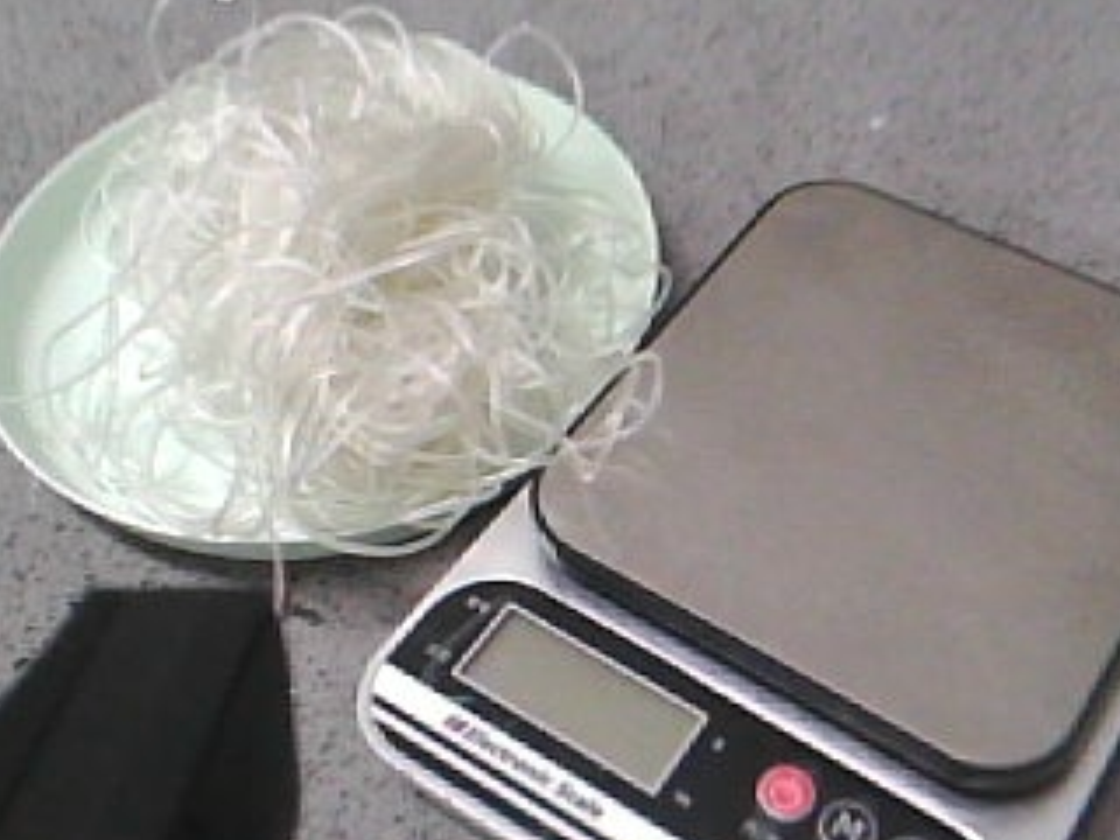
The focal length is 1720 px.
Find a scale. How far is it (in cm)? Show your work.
Position in the image: (796, 677)
Edges: (628, 441), (1115, 751)
Size in the image = √((1115 - 628)² + (751 - 441)²) = 577 px
True size ≈ 12.8 cm
Depth = focal length × true size / size in the image = 1720 × 12.8 / 577 = 38.2 cm
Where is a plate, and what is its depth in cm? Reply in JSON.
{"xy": [43, 274], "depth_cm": 48.7}
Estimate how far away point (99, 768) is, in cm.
8.8
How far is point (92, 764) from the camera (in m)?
0.089
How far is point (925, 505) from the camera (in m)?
0.397
